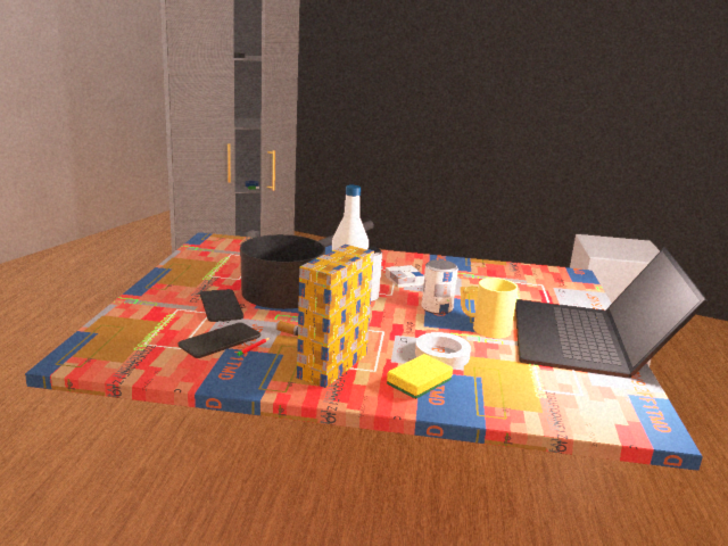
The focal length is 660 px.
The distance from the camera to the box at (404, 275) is 1.67 m.
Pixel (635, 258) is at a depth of 2.27 m.
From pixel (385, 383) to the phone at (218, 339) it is 0.35 m.
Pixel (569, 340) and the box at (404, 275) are 0.45 m apart.
